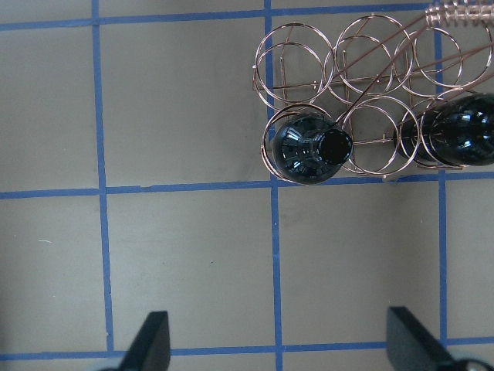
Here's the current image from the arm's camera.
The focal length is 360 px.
Prompt: Question for the scene: gripper goes 2 centimeters ahead in its facing direction — is the coiled handle still beyond it? (Y/N)
Response: Y

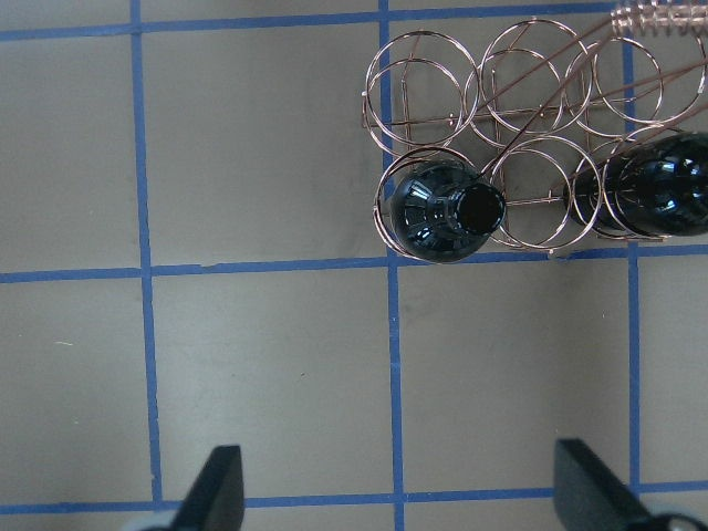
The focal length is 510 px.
Prompt: Question for the scene: gripper goes 2 centimeters ahead in its facing direction — is the coiled handle still beyond it? (Y/N)
Response: Y

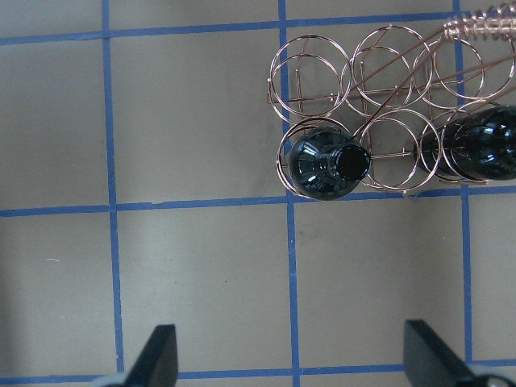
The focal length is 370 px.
Prompt: Question for the scene: gripper goes 10 centimeters ahead in its facing direction — is the coiled handle still beyond it? (Y/N)
Response: N

